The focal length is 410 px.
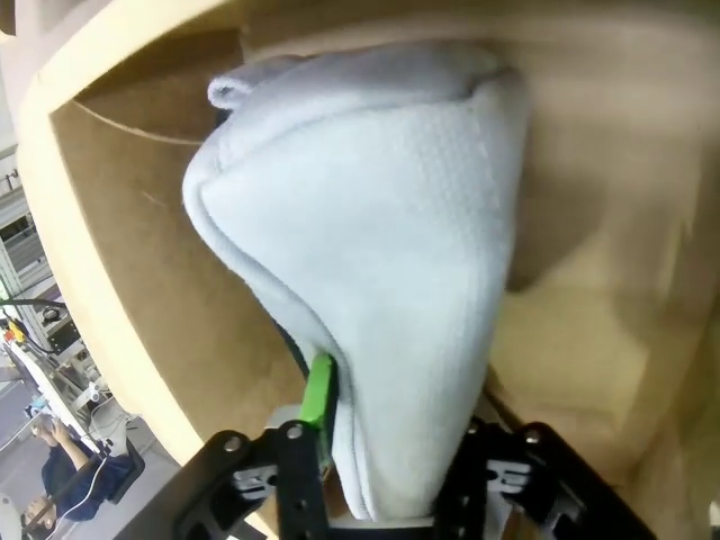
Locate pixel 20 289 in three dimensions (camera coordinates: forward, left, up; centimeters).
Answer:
(127.1, 141.9, -5.1)

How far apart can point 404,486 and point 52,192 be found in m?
0.151

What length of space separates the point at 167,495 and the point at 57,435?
2.498 meters

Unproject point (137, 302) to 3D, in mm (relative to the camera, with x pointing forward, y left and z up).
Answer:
(119, 73, -8)

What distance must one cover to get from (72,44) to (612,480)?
0.938 ft

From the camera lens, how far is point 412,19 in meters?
0.108

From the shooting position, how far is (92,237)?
0.340ft

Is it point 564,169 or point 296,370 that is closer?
point 564,169

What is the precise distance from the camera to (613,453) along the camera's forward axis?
167mm

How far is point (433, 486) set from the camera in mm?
92

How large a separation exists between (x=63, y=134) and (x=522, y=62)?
0.440 ft

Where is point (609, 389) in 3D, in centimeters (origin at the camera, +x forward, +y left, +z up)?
(15.0, -10.9, -4.9)

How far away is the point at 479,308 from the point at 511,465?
0.151 ft

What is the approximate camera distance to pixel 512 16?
0.313 feet

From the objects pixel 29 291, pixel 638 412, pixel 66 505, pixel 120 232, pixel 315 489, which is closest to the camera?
pixel 315 489

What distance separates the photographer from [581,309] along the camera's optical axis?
13.8cm

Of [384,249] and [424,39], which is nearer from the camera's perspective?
[384,249]

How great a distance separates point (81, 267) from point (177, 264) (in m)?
0.048

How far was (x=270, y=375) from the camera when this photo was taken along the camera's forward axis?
0.173 m

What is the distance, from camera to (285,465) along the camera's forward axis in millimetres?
90

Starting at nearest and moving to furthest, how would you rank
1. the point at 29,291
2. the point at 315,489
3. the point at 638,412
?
1. the point at 315,489
2. the point at 638,412
3. the point at 29,291

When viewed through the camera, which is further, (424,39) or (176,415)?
(176,415)

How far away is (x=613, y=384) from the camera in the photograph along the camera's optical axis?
147mm
